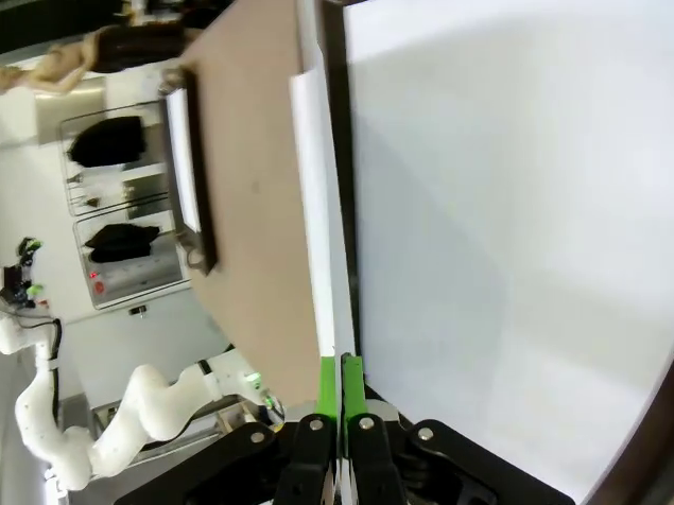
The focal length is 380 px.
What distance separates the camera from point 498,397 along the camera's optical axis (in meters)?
0.203

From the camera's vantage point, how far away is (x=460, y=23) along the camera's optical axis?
16.2 cm

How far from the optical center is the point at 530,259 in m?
0.167

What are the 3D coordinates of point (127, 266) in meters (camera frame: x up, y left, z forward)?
(-0.157, 2.530, 4.162)

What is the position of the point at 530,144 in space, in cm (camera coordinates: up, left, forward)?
(4.9, -8.6, 15.2)

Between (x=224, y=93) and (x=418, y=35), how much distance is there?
35.7cm

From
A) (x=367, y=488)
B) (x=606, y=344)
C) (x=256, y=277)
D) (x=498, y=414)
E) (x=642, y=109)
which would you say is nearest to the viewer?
(x=367, y=488)

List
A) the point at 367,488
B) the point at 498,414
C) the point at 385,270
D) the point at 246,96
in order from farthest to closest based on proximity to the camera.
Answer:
the point at 246,96, the point at 385,270, the point at 498,414, the point at 367,488

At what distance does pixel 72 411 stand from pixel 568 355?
5.303 meters

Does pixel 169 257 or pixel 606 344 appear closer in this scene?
pixel 606 344

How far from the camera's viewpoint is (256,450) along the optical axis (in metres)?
0.090

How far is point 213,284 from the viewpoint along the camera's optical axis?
0.778 meters

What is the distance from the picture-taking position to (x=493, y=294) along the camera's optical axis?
0.192 m

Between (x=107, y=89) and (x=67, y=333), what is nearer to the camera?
(x=107, y=89)

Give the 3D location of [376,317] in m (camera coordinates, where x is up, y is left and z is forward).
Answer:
(-0.050, -0.030, 0.292)

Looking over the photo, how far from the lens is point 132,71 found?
3611 mm

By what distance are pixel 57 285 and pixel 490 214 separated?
188.98 inches

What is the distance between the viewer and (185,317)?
15.271ft

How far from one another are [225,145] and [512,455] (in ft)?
1.615

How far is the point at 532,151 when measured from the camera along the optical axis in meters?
0.152

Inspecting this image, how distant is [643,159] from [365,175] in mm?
180

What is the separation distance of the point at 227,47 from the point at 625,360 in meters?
0.510

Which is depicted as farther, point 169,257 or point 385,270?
point 169,257
